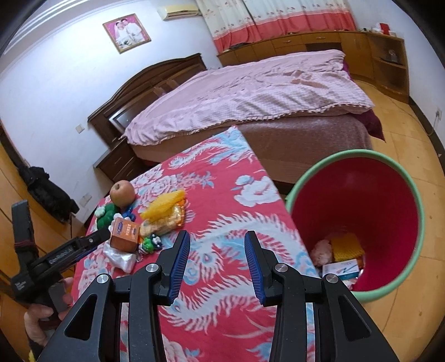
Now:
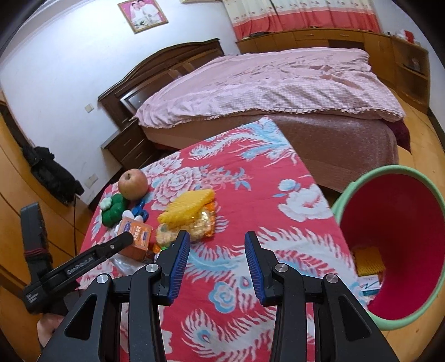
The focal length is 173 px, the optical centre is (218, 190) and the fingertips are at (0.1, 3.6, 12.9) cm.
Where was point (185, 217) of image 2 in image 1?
[160, 212]
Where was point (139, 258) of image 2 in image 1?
[130, 249]
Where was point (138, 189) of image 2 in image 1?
[126, 197]
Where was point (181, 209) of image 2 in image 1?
[158, 207]
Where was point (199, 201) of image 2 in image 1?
[172, 199]
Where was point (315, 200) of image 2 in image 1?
[265, 189]
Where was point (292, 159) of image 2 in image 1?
[249, 159]
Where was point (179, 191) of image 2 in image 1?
[159, 196]
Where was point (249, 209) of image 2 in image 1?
[211, 202]
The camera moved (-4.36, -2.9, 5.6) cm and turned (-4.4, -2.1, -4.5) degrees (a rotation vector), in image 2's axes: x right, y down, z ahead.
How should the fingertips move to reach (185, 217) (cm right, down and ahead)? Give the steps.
In image 1: (160, 212)
Lens distortion: small
With the camera's turn undone = (160, 212) rotated by (4.4, 2.1, 4.5) degrees = (166, 194)
Shift in y = 194 − 217 = -23 px
Pixels from centre = 194 − 190 = 4 px
Depth = (focal length × move down − pixels from centre × move ahead) / shift = (173 × (-2.9) − 4 × 5.6) / (-23) = (-501.7 − 22.4) / (-23) = -524.1 / (-23) = 22.8 cm
Right of the camera ≈ -4.5 cm
Down from the camera ≈ 3.6 cm
Offset = (right, down, depth) − fingertips = (-4.5, 3.6, 22.8) − (0.1, 3.6, 12.9) = (-4.6, 0.0, 9.9) cm
Between the fingers? no
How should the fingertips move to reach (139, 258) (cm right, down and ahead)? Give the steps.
In image 1: (130, 249)
Lens distortion: significant, but it mostly cancels in the depth
With the camera's turn undone = (130, 249) rotated by (4.4, 2.1, 4.5) degrees = (136, 227)
Shift in y = 227 − 258 = -31 px
Pixels from centre = 227 − 190 = 37 px
Depth = (focal length × move down − pixels from centre × move ahead) / shift = (173 × (-2.9) − 37 × 5.6) / (-31) = (-501.7 − 207.2) / (-31) = -708.9 / (-31) = 22.9 cm
Right of the camera ≈ -12.2 cm
Down from the camera ≈ 10.4 cm
Offset = (right, down, depth) − fingertips = (-12.2, 10.4, 22.9) − (0.1, 3.6, 12.9) = (-12.3, 6.8, 10.0) cm
Between the fingers? no
